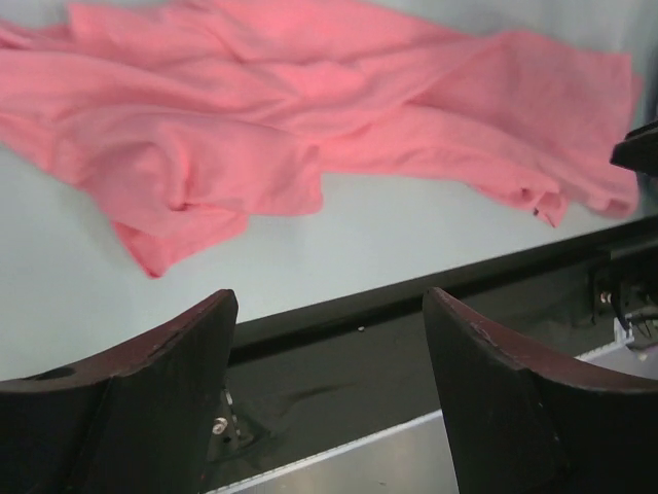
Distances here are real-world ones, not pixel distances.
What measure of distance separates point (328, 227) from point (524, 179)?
21.0cm

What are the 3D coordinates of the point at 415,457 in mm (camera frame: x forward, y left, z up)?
(429, -94, -231)

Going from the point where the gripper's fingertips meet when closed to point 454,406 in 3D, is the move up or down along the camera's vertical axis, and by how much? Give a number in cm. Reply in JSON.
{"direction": "down", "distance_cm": 2.8}

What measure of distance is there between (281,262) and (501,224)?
0.748ft

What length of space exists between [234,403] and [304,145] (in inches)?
9.21

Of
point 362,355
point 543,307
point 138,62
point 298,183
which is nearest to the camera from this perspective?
point 138,62

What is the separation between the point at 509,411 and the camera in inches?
3.11

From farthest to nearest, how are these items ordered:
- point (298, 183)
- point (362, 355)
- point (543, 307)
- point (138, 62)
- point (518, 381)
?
point (543, 307)
point (362, 355)
point (298, 183)
point (138, 62)
point (518, 381)

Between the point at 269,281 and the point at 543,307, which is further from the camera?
the point at 543,307

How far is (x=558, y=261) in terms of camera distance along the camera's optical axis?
44.4 centimetres

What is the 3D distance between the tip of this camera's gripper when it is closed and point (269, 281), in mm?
208

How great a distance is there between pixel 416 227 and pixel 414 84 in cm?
12.7

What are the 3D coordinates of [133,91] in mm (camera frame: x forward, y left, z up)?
(284, 138, 107)

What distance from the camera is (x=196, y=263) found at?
1.081 feet

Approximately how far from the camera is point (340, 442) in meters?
0.397

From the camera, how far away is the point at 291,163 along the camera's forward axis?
1.091 feet

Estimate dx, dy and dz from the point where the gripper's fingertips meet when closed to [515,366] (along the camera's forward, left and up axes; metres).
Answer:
(-0.070, -0.039, -0.007)

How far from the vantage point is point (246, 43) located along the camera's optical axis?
30.4cm

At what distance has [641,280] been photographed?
0.462 meters

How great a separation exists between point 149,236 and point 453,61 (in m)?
0.295

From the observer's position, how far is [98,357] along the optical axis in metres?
0.086

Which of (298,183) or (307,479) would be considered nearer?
(298,183)

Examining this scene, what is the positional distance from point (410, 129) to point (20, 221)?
314mm

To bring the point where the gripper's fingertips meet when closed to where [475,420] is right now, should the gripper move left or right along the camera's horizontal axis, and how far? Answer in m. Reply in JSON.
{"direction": "right", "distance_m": 0.038}

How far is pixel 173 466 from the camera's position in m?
0.093

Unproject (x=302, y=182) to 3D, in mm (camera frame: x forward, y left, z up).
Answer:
(339, 22, 51)

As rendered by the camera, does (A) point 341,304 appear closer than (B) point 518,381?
No
